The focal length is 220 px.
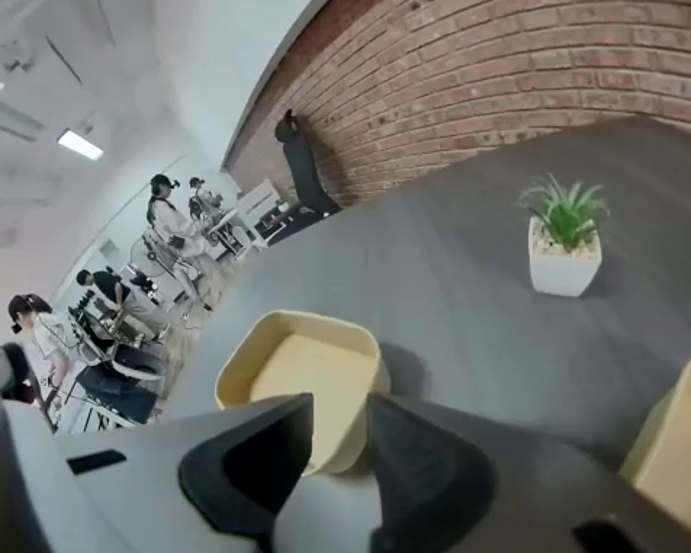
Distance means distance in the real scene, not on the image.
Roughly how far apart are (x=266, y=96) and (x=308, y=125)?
1.573 feet

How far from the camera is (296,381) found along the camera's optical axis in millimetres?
204

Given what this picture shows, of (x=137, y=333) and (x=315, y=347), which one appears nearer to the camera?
(x=315, y=347)

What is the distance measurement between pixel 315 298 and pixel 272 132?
1984mm

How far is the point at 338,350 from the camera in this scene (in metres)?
0.210

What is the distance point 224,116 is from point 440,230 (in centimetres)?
248.3

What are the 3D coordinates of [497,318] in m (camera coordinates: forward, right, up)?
(0.156, 0.123, -0.033)

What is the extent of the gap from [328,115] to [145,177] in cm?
416.0

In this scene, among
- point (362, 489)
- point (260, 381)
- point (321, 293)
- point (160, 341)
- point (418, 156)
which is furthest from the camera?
point (160, 341)

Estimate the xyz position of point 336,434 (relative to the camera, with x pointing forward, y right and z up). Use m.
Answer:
(0.147, -0.007, -0.124)

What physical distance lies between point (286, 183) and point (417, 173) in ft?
5.511

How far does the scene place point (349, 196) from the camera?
1631mm

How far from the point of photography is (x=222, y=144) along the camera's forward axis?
2366 mm

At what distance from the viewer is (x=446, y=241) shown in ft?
0.824

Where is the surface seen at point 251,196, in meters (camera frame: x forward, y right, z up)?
(1.637, -0.754, 0.656)

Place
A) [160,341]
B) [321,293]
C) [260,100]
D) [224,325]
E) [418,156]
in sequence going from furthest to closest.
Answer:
[160,341] > [260,100] > [418,156] > [224,325] > [321,293]

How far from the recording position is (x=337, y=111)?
105.8cm

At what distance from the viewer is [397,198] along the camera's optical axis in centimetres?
40.3

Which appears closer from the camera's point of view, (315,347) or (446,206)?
(315,347)

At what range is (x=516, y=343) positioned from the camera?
135mm

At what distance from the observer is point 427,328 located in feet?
0.599

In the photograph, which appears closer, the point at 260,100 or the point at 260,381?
the point at 260,381

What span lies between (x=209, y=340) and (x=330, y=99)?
4.226 feet
